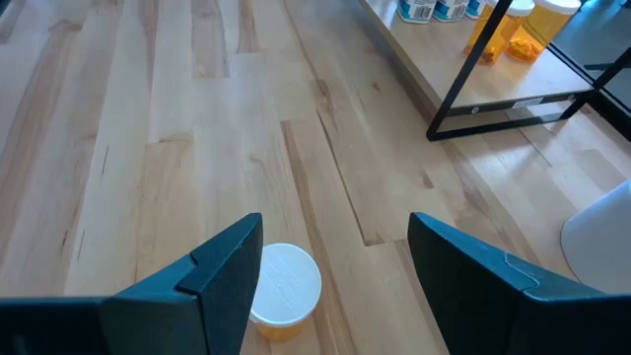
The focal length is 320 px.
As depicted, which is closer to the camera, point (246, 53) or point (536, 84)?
point (536, 84)

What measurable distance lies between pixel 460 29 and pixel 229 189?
1.137 ft

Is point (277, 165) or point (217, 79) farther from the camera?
point (217, 79)

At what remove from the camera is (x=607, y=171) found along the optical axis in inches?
13.34

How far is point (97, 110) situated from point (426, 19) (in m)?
0.386

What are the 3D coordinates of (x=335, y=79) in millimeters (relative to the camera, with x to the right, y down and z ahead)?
(26, -120, 391)

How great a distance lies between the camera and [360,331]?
222mm

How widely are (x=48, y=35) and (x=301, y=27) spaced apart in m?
0.316

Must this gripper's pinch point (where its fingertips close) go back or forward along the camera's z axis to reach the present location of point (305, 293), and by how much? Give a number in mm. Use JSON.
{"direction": "forward", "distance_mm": 61}

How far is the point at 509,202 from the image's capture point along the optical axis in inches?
11.89

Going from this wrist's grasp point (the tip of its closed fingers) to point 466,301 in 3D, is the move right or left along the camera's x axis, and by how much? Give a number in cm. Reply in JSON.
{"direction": "right", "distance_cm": 2.5}

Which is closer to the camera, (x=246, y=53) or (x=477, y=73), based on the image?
(x=477, y=73)

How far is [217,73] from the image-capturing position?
377mm

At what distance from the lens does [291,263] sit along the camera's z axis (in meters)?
0.179

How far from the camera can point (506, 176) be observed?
0.322 metres

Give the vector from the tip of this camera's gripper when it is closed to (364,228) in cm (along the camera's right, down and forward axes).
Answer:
(3.1, 2.3, 16.2)

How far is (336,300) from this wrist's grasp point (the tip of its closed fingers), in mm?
142

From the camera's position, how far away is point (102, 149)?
0.295 metres

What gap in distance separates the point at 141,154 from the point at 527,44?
1.394 ft

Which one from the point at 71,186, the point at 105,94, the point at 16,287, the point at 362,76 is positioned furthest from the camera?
the point at 362,76

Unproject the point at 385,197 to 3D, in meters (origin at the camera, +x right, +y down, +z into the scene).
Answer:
(0.065, 0.017, 0.292)

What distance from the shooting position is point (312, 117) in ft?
1.134

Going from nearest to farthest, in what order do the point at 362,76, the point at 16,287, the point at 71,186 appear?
1. the point at 16,287
2. the point at 71,186
3. the point at 362,76

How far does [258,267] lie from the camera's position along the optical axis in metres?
0.099

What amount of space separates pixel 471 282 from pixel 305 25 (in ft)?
1.515

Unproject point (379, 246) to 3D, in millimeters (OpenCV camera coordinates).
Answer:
(52, 55, 262)

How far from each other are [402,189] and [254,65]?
23.3cm
